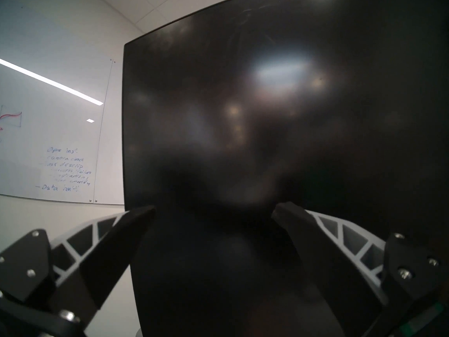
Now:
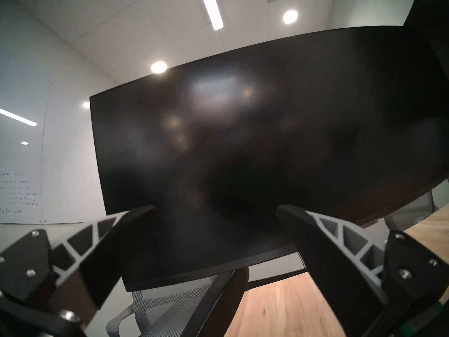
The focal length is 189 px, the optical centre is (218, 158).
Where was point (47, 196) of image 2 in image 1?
[101, 176]
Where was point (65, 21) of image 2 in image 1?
out of view
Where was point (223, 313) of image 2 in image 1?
out of view
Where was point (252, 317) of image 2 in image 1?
out of view
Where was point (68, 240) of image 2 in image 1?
on the gripper
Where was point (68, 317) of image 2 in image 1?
on the gripper
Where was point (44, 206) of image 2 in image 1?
[97, 186]
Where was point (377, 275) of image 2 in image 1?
on the gripper
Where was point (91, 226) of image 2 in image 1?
on the gripper
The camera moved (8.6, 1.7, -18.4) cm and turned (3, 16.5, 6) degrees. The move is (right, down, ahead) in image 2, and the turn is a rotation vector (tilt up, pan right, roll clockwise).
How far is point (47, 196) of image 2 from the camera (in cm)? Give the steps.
In image 1: (101, 176)
Lens distortion: too large to triangulate
Depth ≈ 118.3 cm
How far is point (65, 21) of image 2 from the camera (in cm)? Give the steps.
In image 1: out of view, so can't triangulate
Depth ≈ 144.5 cm
